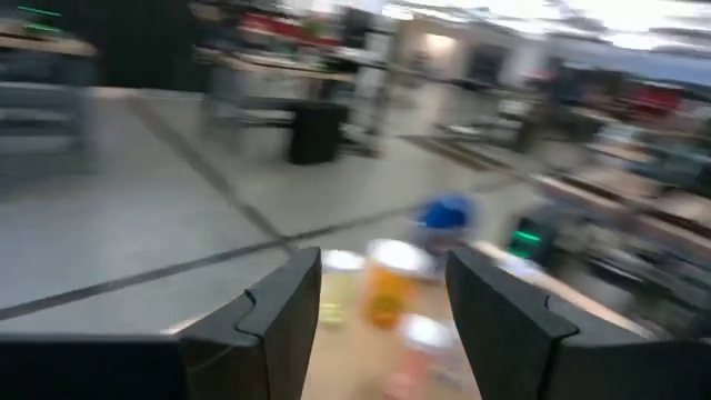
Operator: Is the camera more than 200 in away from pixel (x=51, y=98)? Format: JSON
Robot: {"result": false}
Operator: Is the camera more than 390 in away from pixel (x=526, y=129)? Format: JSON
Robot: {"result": false}
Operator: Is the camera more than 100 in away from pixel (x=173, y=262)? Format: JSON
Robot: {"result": false}
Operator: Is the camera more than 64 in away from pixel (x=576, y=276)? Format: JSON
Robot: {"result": true}
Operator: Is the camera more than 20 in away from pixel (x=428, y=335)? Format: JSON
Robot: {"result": false}
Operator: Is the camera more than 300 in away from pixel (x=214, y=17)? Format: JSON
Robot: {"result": false}
